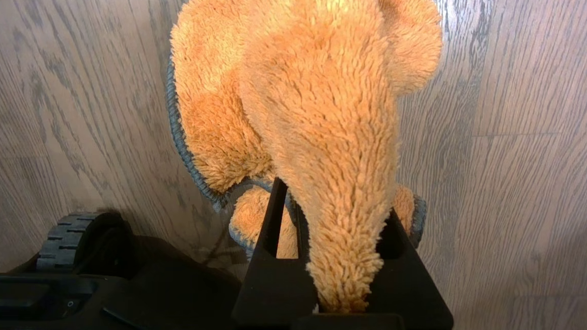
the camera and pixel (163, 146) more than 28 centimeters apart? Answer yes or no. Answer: yes
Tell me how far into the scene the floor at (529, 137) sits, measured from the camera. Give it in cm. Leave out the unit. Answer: 43.8
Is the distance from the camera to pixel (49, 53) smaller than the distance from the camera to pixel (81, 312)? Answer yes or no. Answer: no
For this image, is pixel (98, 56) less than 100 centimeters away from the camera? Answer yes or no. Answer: yes
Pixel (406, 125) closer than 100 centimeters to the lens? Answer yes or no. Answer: yes
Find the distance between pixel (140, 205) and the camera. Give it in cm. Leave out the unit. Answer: 52.8
